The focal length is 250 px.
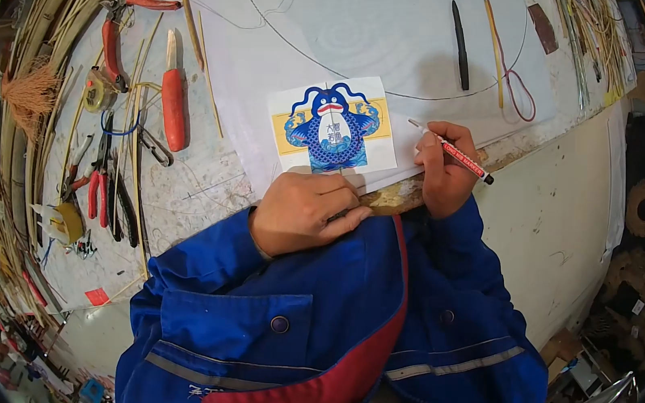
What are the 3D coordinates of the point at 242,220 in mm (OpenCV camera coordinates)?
(-97, 24, 293)

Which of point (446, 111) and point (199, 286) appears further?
point (446, 111)

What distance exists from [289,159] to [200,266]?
180 millimetres

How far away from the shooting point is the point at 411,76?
284mm

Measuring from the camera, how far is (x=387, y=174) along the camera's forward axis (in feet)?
1.071

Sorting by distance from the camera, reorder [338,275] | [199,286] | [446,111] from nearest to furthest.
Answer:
[338,275], [199,286], [446,111]

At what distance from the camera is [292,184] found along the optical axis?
0.268 metres

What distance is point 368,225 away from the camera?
299mm

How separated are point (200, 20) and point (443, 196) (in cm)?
38.6

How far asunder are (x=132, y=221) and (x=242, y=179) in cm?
22.0

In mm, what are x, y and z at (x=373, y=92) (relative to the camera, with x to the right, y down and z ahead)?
(65, -136, 291)

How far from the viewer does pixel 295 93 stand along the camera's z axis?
0.939 ft

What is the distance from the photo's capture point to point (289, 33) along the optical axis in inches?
10.21

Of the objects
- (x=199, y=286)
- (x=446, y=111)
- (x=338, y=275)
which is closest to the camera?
(x=338, y=275)

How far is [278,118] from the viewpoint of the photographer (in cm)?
29.5

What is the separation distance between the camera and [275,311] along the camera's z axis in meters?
0.194

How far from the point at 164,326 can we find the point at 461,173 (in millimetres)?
348

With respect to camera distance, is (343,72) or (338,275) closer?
(338,275)

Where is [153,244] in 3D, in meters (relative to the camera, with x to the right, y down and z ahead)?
(-0.282, 0.076, 0.346)

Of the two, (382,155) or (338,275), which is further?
(382,155)

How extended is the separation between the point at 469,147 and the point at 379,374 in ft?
0.788

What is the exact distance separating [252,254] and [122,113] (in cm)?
28.9

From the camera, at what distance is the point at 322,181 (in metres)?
0.276
